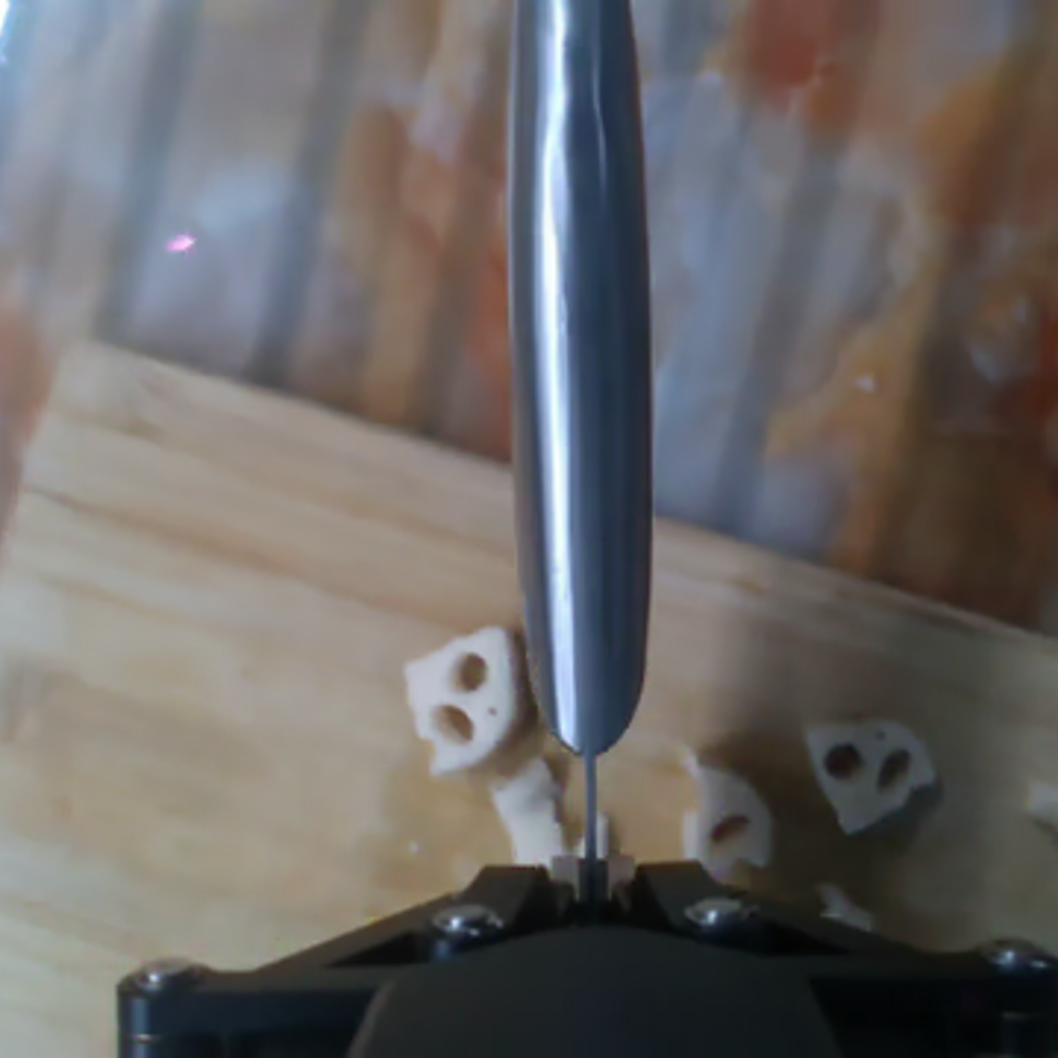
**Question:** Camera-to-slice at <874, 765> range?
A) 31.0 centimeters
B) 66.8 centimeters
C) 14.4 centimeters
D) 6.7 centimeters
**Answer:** A) 31.0 centimeters

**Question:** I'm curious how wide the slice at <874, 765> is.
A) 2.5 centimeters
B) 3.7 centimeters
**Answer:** A) 2.5 centimeters

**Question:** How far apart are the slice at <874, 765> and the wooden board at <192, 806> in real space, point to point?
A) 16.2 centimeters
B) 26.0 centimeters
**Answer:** A) 16.2 centimeters

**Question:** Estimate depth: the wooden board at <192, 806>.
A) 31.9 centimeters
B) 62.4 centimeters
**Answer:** A) 31.9 centimeters

